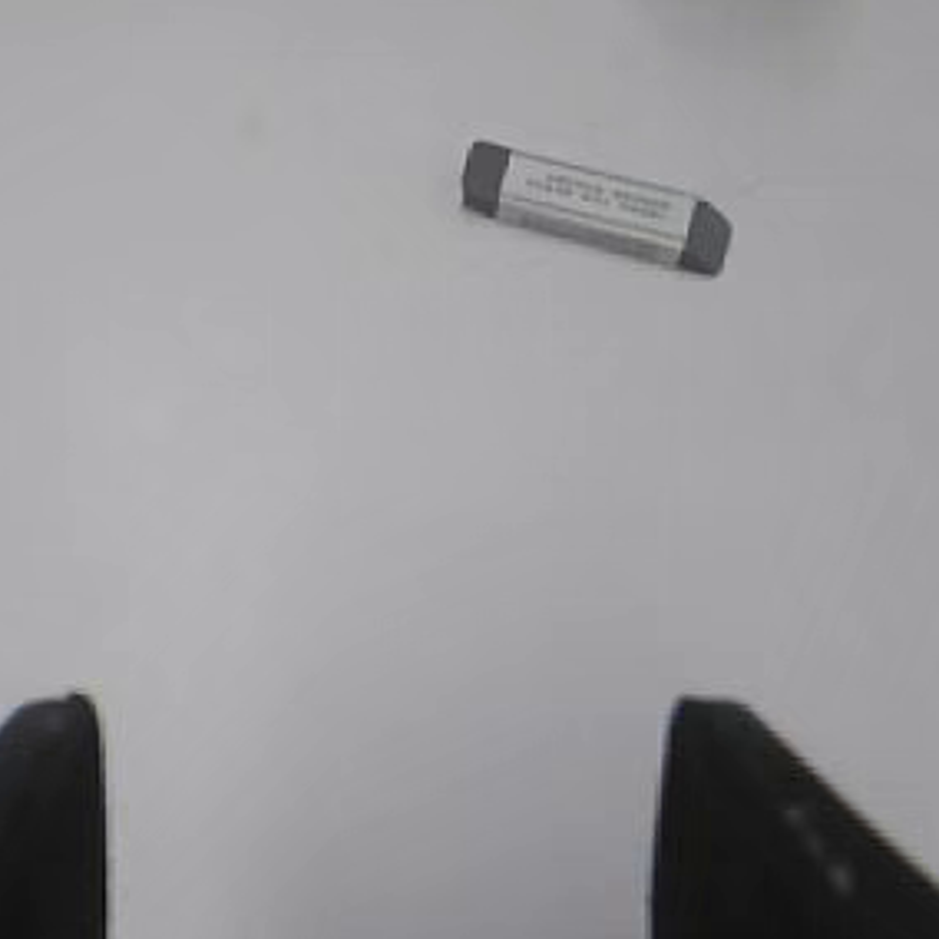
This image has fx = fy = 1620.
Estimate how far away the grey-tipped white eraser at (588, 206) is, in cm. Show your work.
Actual size ≈ 6.5 cm
Opposite edges: (465, 172), (729, 245)
Apparent size = sqrt((729 - 465)^2 + (245 - 172)^2) = 274 px
Distance from the camera = focal length * actual size / apparent size = 1620 * 6.5 / 274 = 38.4 cm
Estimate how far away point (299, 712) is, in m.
0.346
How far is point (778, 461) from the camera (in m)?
0.368
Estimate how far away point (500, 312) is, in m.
0.382
